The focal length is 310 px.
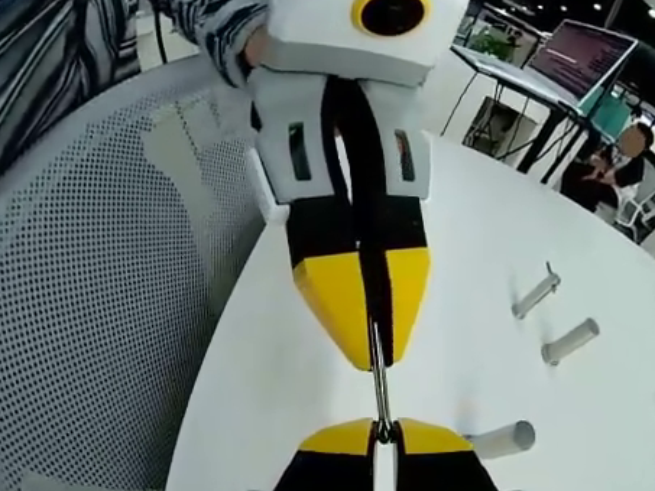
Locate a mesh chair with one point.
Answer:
[75, 338]

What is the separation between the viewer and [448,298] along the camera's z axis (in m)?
0.262

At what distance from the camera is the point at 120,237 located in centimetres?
16.5

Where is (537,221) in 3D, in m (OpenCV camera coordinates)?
(0.324, -0.048, 0.398)

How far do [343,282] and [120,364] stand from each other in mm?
160

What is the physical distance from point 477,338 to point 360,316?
185 mm

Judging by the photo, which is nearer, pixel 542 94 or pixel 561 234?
pixel 561 234

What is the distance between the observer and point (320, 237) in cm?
10.8

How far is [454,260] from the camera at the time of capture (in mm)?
298

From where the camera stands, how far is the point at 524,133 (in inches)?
68.11

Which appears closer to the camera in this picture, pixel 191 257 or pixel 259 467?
pixel 259 467

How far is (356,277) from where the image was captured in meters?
0.107

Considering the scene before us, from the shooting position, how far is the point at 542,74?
0.548 m

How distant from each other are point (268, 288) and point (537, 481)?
0.911 feet

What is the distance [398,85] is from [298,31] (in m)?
0.060

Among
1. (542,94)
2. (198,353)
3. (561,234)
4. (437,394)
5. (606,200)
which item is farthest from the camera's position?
(606,200)

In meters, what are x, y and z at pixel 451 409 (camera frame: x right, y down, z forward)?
(0.090, 0.120, 0.189)

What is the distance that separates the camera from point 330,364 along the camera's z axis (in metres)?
0.204
